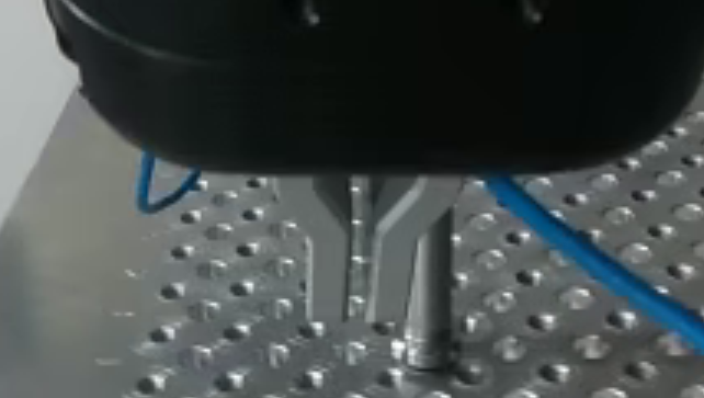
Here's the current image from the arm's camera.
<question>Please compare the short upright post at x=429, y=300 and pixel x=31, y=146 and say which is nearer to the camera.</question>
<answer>the short upright post at x=429, y=300</answer>
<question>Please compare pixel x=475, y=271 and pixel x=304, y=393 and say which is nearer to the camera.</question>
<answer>pixel x=304, y=393</answer>
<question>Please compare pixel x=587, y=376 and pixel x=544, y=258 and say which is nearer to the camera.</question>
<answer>pixel x=587, y=376</answer>
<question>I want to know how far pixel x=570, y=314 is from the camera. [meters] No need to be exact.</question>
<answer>~0.26 meters</answer>
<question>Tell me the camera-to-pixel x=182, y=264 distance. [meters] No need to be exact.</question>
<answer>~0.29 meters</answer>
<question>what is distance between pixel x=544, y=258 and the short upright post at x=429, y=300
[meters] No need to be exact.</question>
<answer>~0.06 meters</answer>
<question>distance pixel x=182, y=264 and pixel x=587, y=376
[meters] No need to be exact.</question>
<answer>~0.12 meters</answer>
